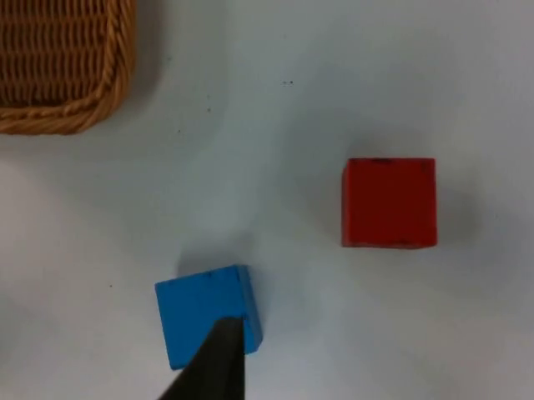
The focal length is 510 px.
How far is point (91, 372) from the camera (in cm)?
33.5
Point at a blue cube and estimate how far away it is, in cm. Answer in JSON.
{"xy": [204, 315], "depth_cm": 28.5}
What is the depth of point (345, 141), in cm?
34.0
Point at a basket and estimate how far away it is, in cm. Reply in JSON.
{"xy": [58, 75], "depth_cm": 34.8}
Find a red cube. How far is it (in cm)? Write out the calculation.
Location: (390, 202)
Edges: (389, 157), (389, 247)
Size in the image = 247 − 157 = 90 px
Actual size ≈ 5.1 cm
Depth = focal length × actual size ÷ size in the image = 510 × 5.1 ÷ 90 = 28.9 cm
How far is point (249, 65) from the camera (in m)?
0.351
